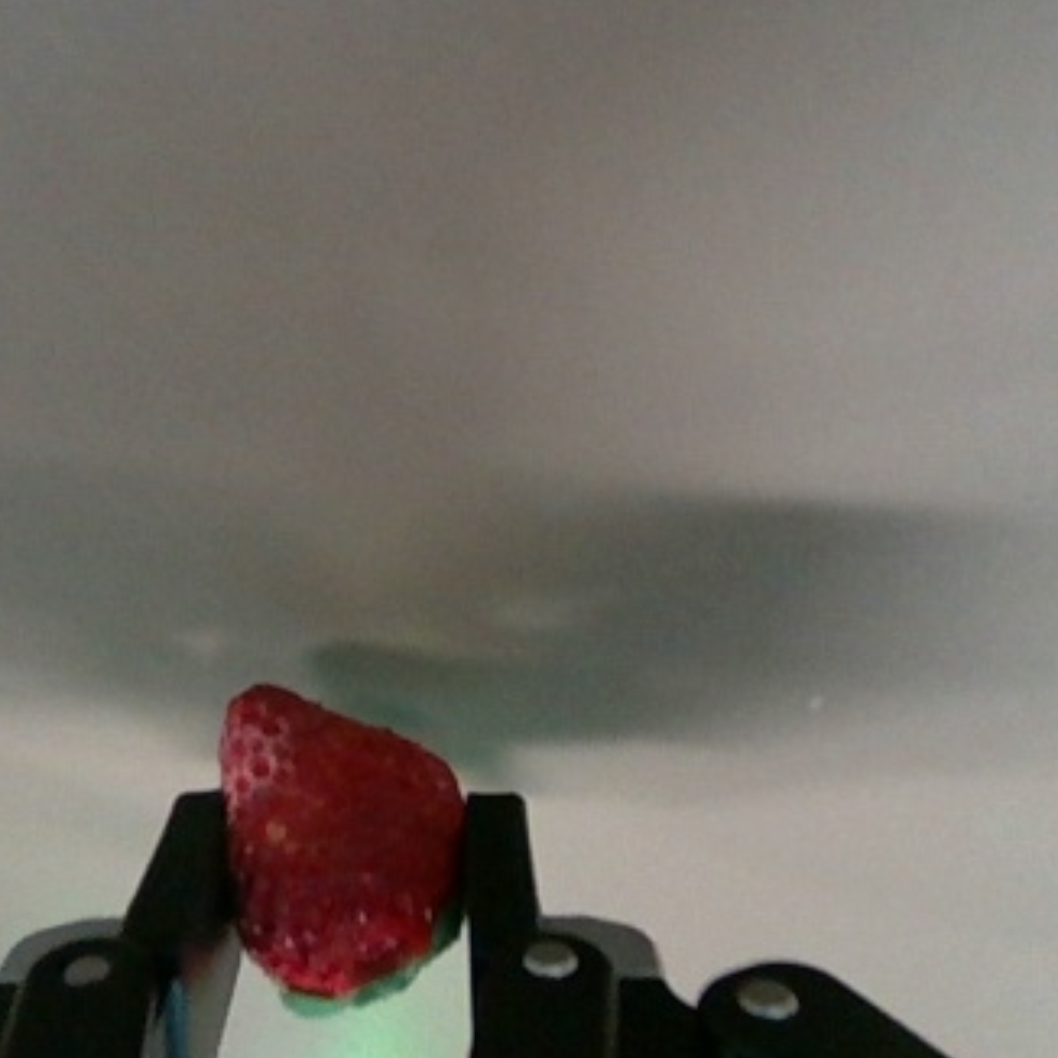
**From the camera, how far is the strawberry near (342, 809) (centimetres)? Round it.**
I'd say 14 centimetres.

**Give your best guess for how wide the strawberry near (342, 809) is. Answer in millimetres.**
26 millimetres

